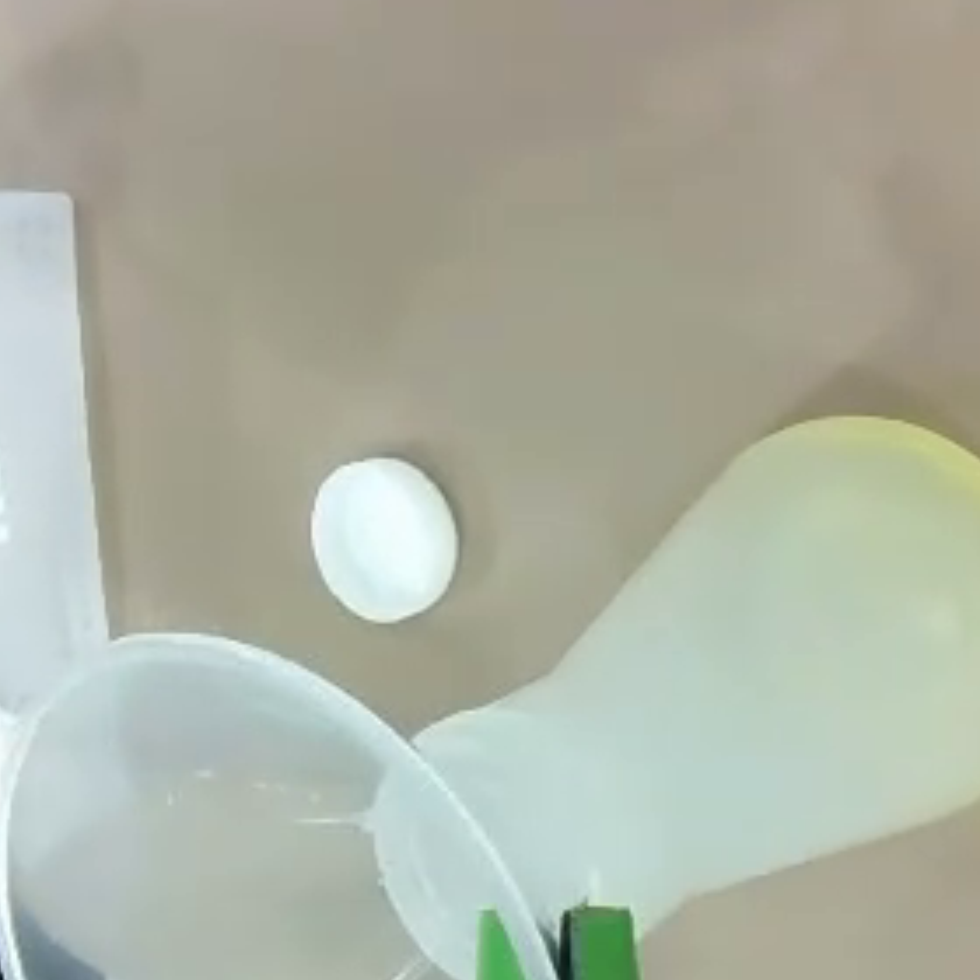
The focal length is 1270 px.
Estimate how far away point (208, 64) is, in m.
0.406
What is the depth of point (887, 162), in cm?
28.1
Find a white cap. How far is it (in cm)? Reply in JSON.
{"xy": [383, 530], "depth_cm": 41.1}
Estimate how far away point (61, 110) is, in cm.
46.2
